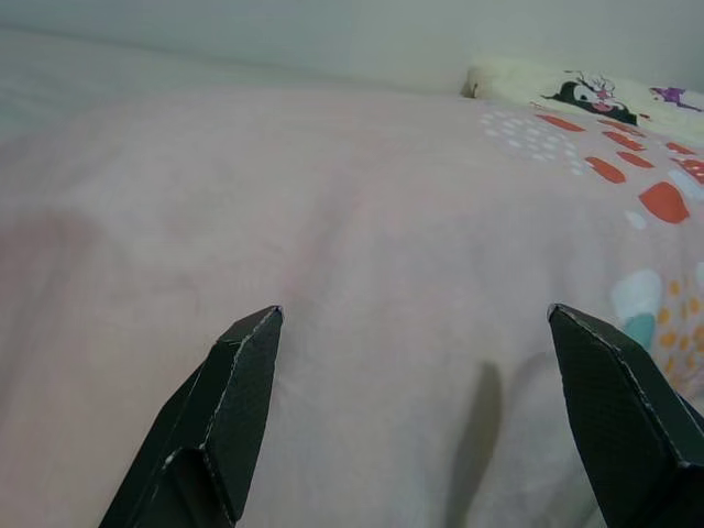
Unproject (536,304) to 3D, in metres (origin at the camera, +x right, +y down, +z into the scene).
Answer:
(0.058, 0.013, 0.145)

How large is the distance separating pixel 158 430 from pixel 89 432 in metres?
0.04

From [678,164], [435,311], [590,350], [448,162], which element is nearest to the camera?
[590,350]

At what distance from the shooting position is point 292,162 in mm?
157

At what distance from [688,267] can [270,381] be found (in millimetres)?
195

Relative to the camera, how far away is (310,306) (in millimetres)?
122

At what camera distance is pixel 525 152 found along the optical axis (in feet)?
0.65

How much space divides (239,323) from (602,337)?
75 millimetres

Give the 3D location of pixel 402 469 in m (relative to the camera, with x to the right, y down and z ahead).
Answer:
(0.012, 0.051, 0.112)

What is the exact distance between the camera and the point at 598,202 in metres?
0.18

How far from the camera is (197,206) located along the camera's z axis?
0.13 m

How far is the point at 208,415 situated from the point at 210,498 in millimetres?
15

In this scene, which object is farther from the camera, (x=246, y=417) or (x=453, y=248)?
(x=453, y=248)

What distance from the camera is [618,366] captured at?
0.269 ft

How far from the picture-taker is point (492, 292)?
14.1cm

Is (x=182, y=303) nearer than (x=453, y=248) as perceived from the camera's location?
Yes

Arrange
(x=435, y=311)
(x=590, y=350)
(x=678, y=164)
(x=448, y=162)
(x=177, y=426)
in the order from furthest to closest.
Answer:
(x=678, y=164)
(x=448, y=162)
(x=435, y=311)
(x=590, y=350)
(x=177, y=426)

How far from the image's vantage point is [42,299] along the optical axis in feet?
0.38

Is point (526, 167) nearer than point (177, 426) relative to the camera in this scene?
No

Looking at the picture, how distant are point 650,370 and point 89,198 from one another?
14.3 centimetres

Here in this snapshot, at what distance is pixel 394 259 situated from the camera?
0.448 feet

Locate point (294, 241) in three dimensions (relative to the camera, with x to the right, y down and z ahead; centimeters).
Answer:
(-1.8, -0.7, 13.4)
